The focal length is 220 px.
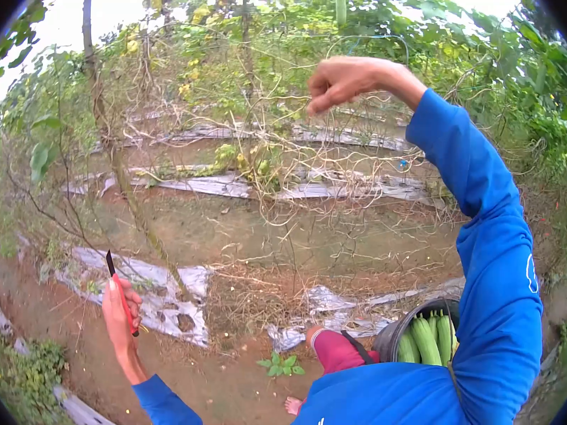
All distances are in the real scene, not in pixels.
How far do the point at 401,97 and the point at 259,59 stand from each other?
173.7cm

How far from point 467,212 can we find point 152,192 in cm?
263.5

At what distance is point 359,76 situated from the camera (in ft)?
0.74

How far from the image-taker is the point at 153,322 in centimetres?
116.6

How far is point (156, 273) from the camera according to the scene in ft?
4.60

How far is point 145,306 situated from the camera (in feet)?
3.93

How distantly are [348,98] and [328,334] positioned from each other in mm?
749

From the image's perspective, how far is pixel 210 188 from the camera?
2276mm

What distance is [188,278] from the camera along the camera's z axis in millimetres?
1420

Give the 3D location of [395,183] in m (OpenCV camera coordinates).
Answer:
(1.420, -0.375, 2.486)

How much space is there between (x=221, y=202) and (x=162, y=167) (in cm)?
85.3

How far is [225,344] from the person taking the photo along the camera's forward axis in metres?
1.18

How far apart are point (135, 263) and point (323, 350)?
167.0 centimetres

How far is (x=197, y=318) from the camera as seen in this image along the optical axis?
124.4cm

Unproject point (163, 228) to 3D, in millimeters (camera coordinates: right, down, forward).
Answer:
(-1205, 149, 1935)

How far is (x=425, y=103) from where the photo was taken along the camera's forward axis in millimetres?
197

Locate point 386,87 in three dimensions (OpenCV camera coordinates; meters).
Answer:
(0.130, -0.161, 0.220)
